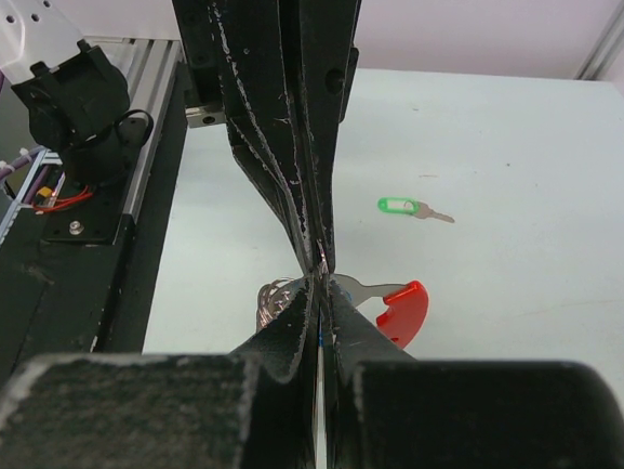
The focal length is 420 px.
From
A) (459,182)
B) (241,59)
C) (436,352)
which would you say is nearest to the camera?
(241,59)

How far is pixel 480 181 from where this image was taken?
543 mm

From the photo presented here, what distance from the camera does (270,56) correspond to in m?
0.142

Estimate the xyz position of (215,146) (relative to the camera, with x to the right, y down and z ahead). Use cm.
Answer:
(-12.4, -11.3, 55.1)

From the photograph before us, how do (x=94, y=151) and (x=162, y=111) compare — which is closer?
(x=94, y=151)

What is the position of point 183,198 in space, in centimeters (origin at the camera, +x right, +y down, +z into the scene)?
(-14.9, -4.1, 49.5)

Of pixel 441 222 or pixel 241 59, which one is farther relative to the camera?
pixel 441 222

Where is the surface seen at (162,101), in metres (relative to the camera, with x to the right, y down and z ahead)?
(-0.209, -0.187, 0.597)

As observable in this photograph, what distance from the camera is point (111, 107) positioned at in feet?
1.373

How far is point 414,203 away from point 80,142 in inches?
14.45

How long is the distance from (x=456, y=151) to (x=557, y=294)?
9.03 inches

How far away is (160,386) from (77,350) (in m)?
0.404

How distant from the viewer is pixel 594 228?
1.669 feet

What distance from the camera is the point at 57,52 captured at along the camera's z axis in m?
0.372

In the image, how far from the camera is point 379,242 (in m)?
0.474

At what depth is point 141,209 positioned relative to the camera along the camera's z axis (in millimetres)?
488

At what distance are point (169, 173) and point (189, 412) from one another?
52.5 cm

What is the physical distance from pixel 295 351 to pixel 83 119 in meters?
0.399

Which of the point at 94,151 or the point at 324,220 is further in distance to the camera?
the point at 94,151

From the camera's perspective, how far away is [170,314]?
406 mm

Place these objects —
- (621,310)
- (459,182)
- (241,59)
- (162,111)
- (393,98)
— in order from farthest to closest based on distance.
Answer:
(393,98) > (162,111) > (459,182) > (621,310) > (241,59)

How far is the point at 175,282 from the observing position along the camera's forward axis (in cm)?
42.8

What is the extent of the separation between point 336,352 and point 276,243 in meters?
0.386
